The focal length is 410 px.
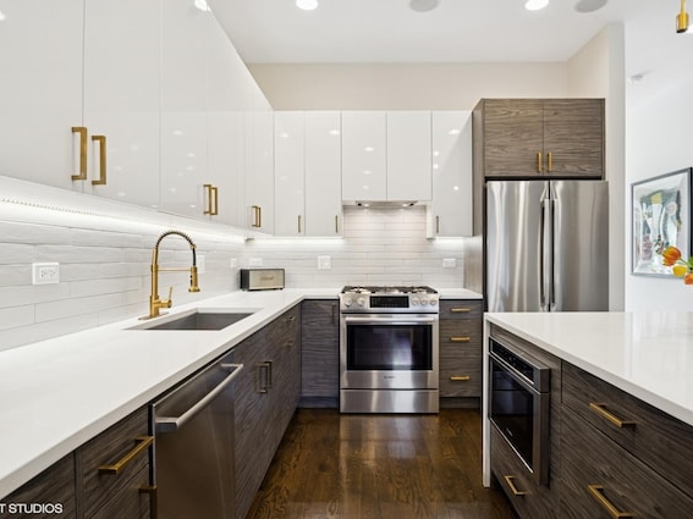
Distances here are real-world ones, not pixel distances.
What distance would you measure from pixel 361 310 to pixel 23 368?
2.24m

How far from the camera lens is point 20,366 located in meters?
1.13

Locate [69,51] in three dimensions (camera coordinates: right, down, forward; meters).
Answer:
(-0.75, -0.56, 1.13)

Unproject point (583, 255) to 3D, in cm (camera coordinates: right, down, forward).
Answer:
(174, -3, 300)

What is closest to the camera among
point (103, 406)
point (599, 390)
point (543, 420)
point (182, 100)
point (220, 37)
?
point (103, 406)

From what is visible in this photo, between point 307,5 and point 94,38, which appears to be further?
point 307,5

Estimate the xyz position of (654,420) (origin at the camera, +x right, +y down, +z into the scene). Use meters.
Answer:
(0.68, 0.36, 0.90)

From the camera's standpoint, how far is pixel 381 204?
364 centimetres

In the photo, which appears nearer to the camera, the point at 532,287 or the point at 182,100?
the point at 182,100

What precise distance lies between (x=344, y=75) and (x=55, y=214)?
2848mm

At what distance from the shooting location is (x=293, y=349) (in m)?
2.88

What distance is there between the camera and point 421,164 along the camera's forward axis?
3427mm

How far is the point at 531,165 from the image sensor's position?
312cm

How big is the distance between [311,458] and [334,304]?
1.13 meters

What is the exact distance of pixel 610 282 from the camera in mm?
3034

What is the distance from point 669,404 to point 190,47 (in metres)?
2.13

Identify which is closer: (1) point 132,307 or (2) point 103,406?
(2) point 103,406

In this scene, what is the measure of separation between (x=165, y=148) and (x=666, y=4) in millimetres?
3372

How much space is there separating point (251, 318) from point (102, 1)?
4.36 feet

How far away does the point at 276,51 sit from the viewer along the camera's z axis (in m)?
3.51

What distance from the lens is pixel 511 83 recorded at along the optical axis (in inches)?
145

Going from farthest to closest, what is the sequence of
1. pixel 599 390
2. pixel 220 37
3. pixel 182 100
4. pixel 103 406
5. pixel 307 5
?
pixel 307 5 → pixel 220 37 → pixel 182 100 → pixel 599 390 → pixel 103 406

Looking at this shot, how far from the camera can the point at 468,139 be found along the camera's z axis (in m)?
3.41
